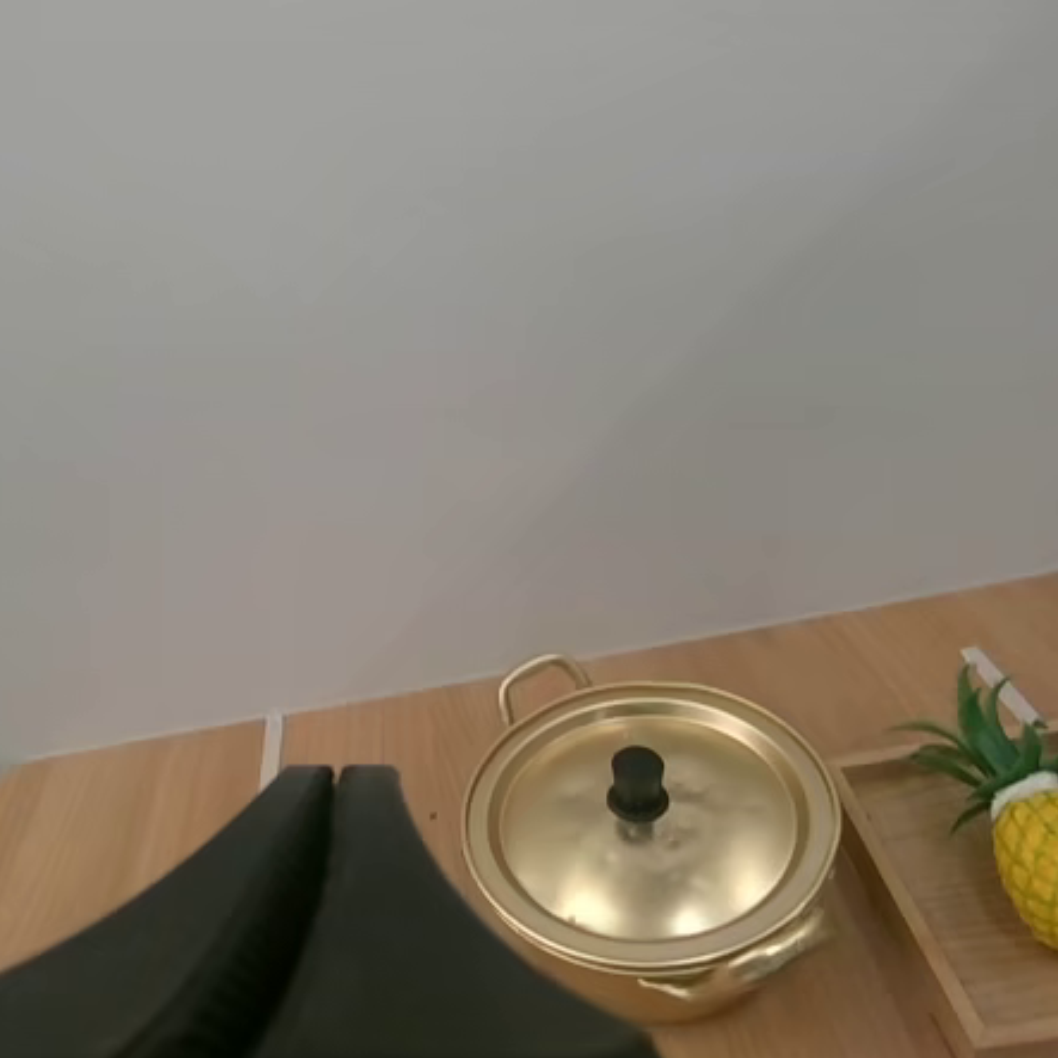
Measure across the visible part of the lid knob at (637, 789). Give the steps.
Real size ≈ 3.4 cm
Endpoints: (637, 746), (637, 822)
Apparent size = 822 − 746 = 76 px
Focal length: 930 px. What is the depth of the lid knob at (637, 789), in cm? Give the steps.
Depth = focal length × real size / apparent size = 930 × 3.4 / 76 = 41.6 cm
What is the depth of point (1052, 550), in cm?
61.2
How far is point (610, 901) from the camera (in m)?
0.392
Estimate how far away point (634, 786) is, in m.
0.411
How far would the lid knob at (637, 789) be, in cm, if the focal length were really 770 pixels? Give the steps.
Depth = focal length × real size / apparent size = 770 × 3.4 / 76 = 34.4 cm
